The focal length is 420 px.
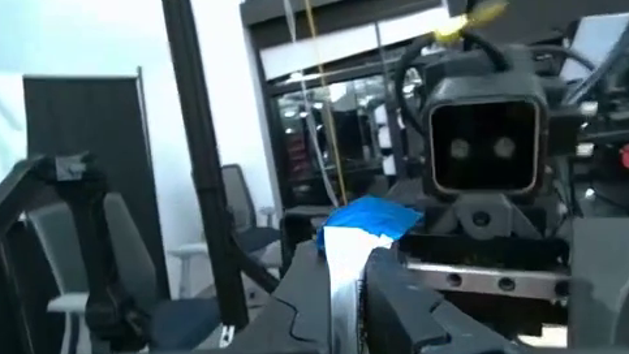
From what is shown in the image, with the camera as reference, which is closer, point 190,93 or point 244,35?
point 190,93

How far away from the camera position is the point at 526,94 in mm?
169

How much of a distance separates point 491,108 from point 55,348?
7.903ft

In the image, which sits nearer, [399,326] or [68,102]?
[399,326]

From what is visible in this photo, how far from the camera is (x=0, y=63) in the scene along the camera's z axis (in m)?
2.166

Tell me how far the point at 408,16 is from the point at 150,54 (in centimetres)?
201.0

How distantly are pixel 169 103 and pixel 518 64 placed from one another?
2662 millimetres

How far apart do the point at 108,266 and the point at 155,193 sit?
1.889 m

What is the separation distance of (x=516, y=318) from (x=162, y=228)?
2.655m

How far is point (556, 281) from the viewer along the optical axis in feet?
0.508

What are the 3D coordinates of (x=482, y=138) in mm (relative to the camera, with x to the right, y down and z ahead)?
(72, -16, 180)

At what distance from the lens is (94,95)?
226.0 cm

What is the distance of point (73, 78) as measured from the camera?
2182 millimetres

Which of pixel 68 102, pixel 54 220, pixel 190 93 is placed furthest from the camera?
pixel 68 102

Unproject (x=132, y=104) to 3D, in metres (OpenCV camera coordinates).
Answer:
(-1.049, -0.415, 2.438)

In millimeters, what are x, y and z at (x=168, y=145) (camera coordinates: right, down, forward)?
(-910, -198, 2642)

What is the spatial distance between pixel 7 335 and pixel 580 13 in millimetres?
4327

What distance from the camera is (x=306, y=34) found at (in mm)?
3595

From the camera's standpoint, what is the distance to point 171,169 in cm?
265.4

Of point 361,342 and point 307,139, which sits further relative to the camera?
point 307,139

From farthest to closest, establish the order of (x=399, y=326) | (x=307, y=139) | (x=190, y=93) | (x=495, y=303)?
(x=307, y=139) > (x=190, y=93) > (x=495, y=303) > (x=399, y=326)

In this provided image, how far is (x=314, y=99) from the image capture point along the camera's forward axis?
363.3 cm

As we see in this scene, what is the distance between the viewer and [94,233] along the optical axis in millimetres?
695
